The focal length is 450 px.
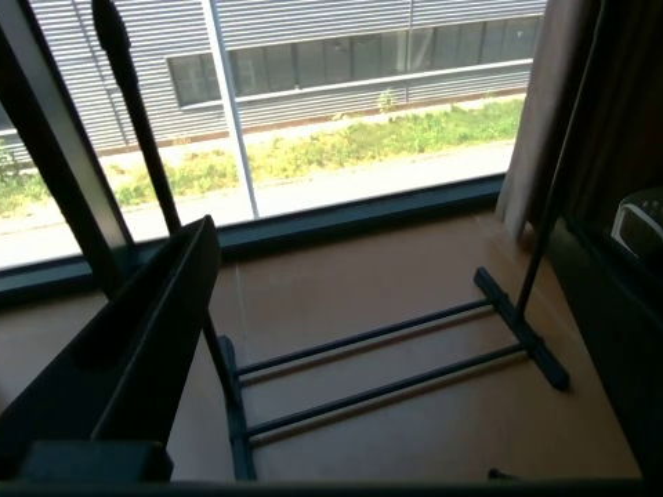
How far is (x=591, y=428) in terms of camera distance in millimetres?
1068

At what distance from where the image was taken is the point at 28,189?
4.348ft

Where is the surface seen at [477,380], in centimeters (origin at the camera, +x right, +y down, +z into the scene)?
(39.1, 35.3, 118.7)

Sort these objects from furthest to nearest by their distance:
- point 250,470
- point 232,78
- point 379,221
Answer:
point 379,221
point 232,78
point 250,470

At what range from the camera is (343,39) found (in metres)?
1.267

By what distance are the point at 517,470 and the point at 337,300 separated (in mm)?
676

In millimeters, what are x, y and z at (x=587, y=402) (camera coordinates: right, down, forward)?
(660, 397, 1121)

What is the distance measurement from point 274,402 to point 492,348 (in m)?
0.621

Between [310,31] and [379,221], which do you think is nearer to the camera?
[310,31]

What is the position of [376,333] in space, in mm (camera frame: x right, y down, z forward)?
(131, 245, 1297)

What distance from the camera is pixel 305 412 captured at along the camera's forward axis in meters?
1.133

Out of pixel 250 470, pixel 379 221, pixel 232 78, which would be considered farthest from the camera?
pixel 379 221

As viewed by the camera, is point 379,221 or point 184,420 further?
point 379,221

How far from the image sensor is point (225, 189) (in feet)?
4.861

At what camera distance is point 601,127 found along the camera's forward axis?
129.3 centimetres

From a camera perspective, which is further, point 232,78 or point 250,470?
point 232,78

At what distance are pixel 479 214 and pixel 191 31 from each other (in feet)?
3.791

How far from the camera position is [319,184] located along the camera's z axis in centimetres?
155.0

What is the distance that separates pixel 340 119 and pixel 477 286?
0.678 meters

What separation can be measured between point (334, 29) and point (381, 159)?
45.1cm

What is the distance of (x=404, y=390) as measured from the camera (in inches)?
46.41

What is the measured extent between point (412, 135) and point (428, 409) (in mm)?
875

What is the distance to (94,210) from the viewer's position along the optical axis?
126.2cm
